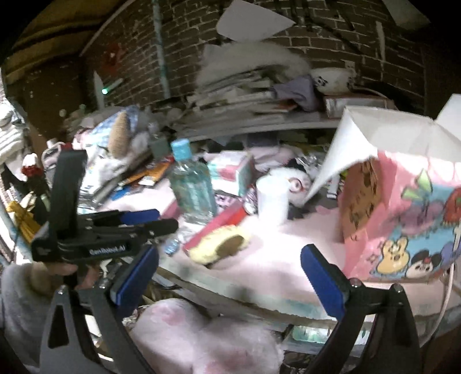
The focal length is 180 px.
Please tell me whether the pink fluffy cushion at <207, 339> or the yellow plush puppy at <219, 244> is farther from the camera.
pink fluffy cushion
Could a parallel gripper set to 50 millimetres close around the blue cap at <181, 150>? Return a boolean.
True
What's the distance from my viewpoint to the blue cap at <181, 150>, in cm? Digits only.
18.4
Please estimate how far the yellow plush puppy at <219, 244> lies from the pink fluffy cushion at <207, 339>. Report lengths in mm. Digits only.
209
